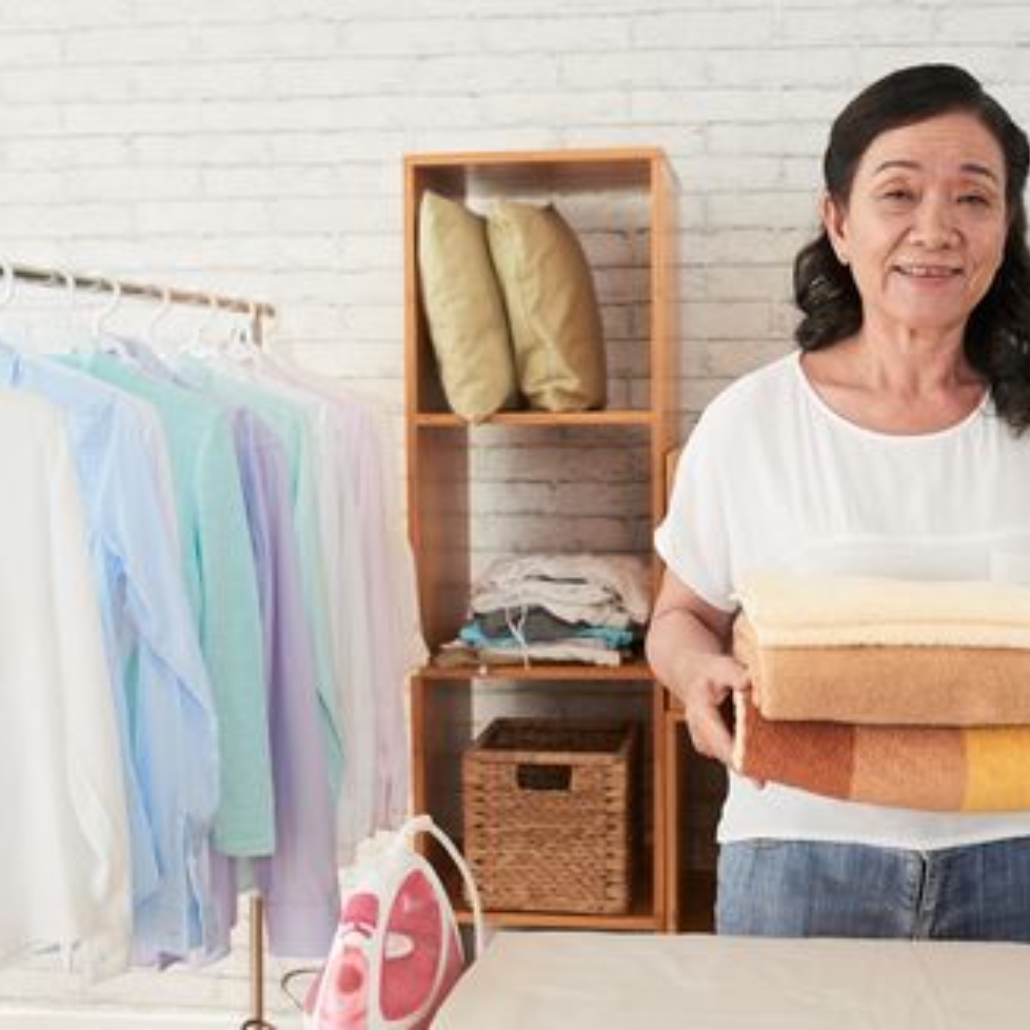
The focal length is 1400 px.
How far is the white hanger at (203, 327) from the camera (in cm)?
237.7
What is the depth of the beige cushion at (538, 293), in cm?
258.2
